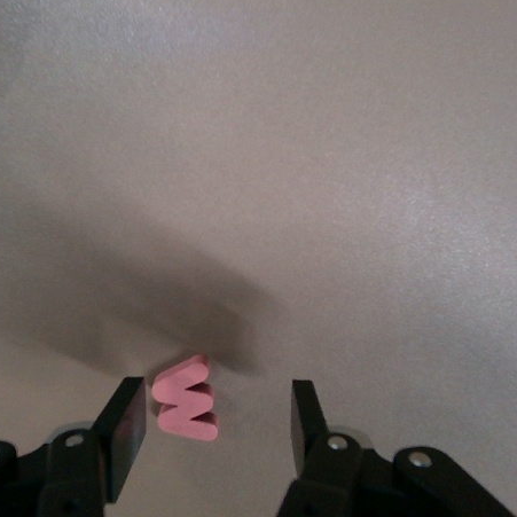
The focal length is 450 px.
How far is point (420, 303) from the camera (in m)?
0.180
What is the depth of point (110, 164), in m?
0.166
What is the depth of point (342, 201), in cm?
17.1
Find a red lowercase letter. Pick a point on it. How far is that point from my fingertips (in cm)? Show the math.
Where the fingertips would meet: pixel (217, 414), depth: about 16.4 cm
Red lowercase letter: pixel (187, 401), depth: about 18.0 cm
Ahead = object depth - fingertip depth = 18.0 - 16.4 = 1.6 cm
Right of the fingertips: about -1.3 cm
Down from the fingertips: about 0.1 cm
Straight-line distance = sqrt(ahead^2 + right^2 + down^2) = sqrt(1.6^2 + (-1.3)^2 + 0.1^2) = 2.1 cm
